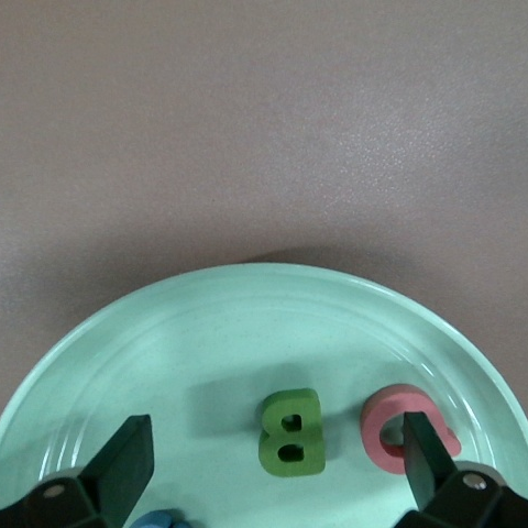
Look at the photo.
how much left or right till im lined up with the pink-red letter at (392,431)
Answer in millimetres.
44 mm right
